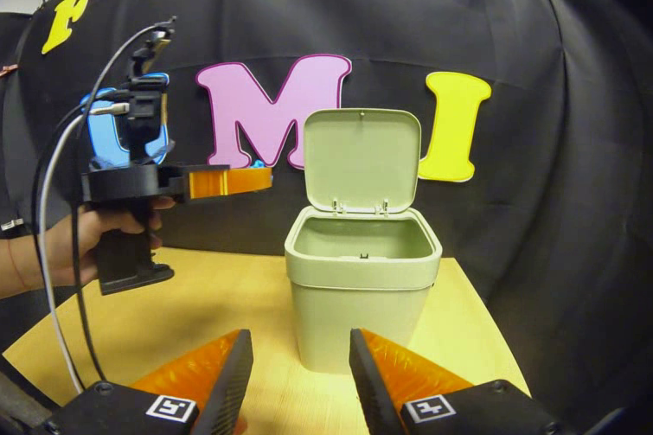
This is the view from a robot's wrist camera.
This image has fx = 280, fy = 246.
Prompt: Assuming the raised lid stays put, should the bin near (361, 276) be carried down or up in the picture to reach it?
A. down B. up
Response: B.

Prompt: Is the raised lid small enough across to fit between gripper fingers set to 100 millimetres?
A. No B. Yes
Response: A.

